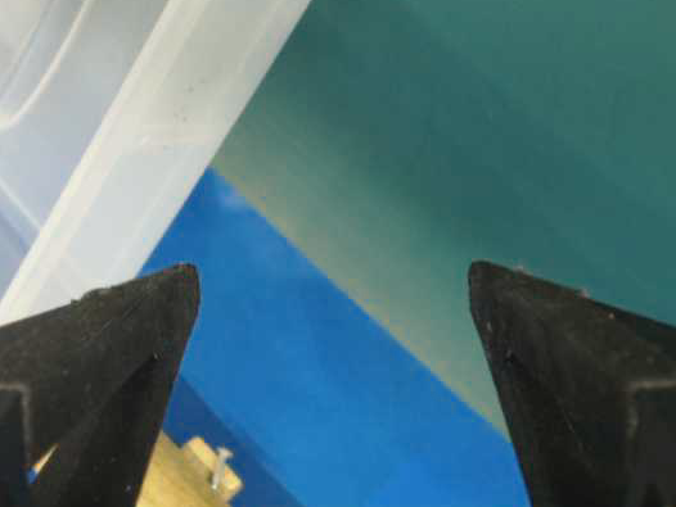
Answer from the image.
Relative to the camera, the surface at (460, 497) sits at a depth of 34.1 centimetres.
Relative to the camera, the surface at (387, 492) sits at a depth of 34.0 centimetres.
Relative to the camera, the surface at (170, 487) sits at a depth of 28.9 centimetres.
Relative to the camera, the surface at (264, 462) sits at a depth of 34.2 centimetres.
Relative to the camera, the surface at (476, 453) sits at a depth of 35.1 centimetres.
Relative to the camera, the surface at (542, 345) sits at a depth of 12.0 centimetres.
